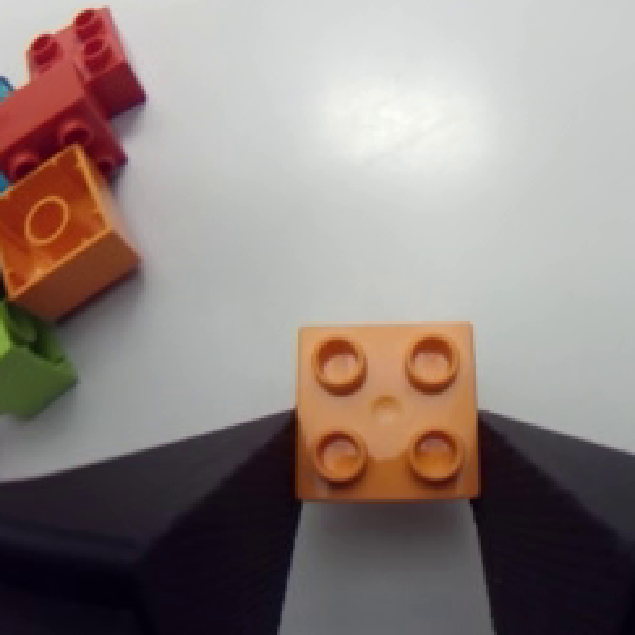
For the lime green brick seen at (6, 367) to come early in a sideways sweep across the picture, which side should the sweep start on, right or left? left
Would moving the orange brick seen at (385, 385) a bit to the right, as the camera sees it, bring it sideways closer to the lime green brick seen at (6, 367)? no
